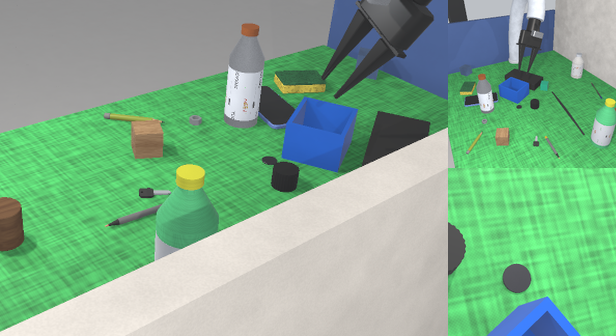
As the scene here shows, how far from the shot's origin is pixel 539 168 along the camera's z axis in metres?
0.36

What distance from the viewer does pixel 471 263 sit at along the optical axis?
0.31m

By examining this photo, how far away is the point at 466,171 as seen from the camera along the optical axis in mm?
330

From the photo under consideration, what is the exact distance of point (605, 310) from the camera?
1.131ft

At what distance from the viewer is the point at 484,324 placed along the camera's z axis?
11.89 inches
